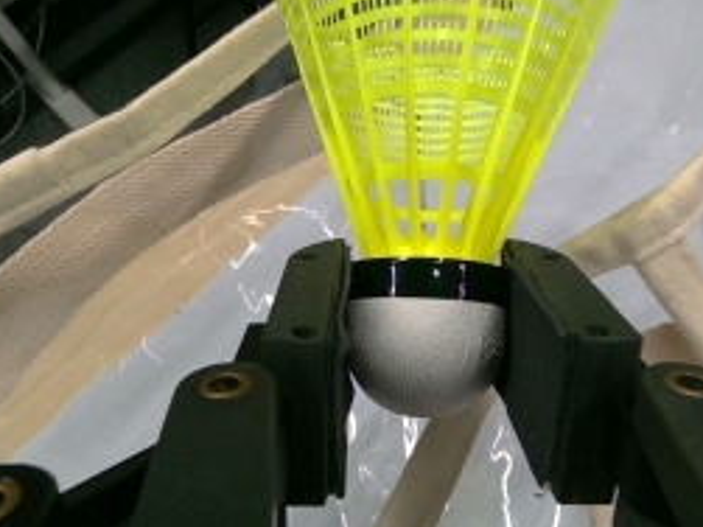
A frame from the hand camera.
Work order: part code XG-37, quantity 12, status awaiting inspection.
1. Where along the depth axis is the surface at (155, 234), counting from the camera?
about 0.197 m
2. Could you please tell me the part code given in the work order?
It is XG-37.
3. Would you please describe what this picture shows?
A black two-jaw gripper holds a yellow shuttlecock by its base, above clear plastic sheeting edged with beige fabric strips.
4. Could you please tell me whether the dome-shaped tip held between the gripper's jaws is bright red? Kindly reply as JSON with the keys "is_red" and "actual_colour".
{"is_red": false, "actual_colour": "white"}
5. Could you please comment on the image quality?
The image is a little soft and low in resolution, with bright glare on the shiny plastic.
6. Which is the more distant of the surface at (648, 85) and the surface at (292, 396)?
the surface at (648, 85)
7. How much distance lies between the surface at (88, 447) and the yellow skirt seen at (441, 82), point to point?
about 0.312 m
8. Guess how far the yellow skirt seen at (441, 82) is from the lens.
about 0.080 m
